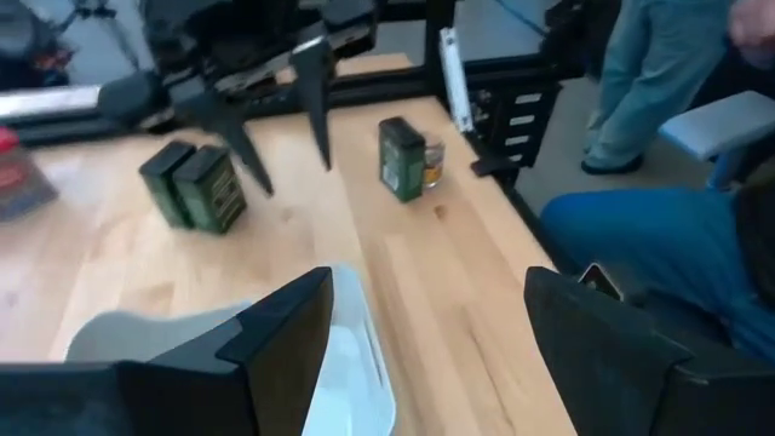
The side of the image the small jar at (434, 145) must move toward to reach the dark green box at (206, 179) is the left.
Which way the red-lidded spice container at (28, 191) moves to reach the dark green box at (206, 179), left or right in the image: right.
